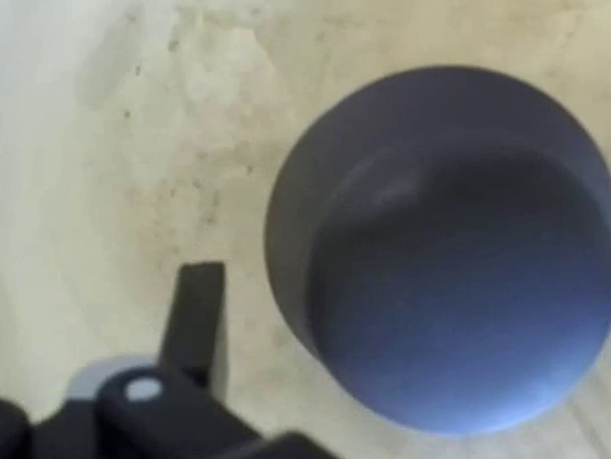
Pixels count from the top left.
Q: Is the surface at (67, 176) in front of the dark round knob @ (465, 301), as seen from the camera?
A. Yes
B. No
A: B
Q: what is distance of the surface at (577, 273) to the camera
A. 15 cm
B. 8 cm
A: A
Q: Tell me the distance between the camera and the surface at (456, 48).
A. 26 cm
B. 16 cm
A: A
